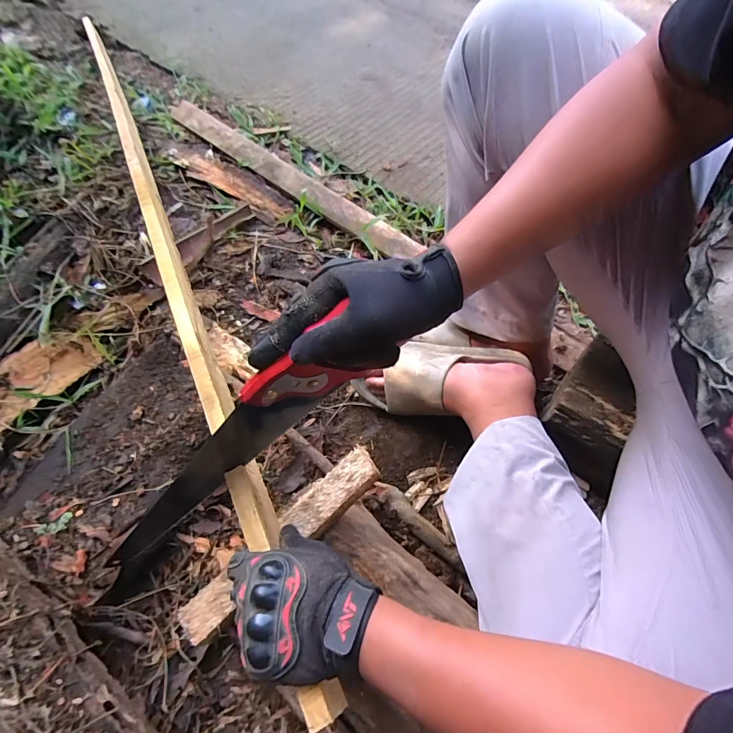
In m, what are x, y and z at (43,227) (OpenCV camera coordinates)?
(-0.733, -0.317, 0.913)

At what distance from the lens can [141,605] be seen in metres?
0.602

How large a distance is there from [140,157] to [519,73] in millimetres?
781

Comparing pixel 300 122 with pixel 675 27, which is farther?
pixel 300 122

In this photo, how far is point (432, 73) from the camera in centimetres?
112.2

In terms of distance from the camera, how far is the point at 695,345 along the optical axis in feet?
0.990

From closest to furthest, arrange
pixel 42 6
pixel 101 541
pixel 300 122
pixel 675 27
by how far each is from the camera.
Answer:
pixel 675 27 < pixel 101 541 < pixel 300 122 < pixel 42 6

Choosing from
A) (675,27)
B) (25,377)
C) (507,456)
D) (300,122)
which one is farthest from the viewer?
(300,122)

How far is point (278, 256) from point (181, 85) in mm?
728

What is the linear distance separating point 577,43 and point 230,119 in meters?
0.952

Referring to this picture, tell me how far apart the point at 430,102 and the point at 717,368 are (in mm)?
1075

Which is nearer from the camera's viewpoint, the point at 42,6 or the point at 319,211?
the point at 319,211

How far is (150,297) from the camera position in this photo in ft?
2.673

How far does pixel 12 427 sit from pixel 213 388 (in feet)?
1.723

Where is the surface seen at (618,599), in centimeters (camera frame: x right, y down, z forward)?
(21.7, 20.0, 33.6)

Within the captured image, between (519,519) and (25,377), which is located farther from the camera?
(25,377)

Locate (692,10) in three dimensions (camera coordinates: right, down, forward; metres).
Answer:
(0.214, -0.234, 0.256)

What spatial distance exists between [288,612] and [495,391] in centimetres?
36.4

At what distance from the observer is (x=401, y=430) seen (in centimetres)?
66.1

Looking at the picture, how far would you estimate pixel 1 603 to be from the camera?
1.596ft

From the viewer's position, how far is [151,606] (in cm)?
60.6

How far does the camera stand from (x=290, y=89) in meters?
1.130

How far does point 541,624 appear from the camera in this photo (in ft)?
1.145
